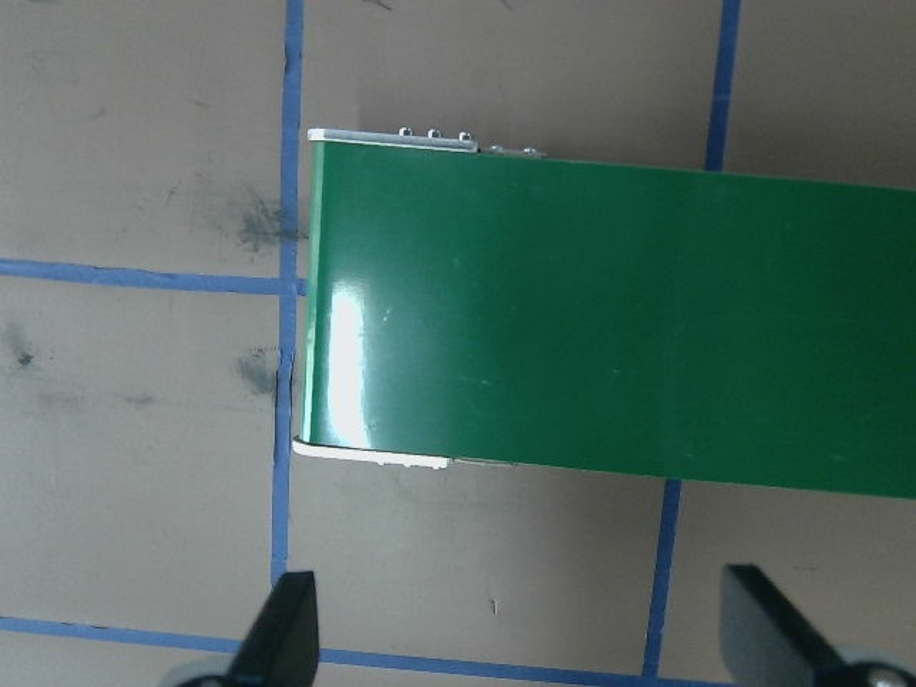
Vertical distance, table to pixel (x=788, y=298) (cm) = 6.9
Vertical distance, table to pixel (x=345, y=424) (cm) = 7.1
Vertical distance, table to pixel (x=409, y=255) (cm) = 7.0
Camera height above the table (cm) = 39.1
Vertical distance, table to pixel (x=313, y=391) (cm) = 7.0
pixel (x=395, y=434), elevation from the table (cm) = 7.1
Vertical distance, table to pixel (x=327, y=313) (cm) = 6.9
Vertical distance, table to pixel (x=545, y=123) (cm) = 0.0
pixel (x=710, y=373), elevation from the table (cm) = 7.0
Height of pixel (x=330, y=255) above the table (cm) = 6.9
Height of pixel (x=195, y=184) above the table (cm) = 0.0
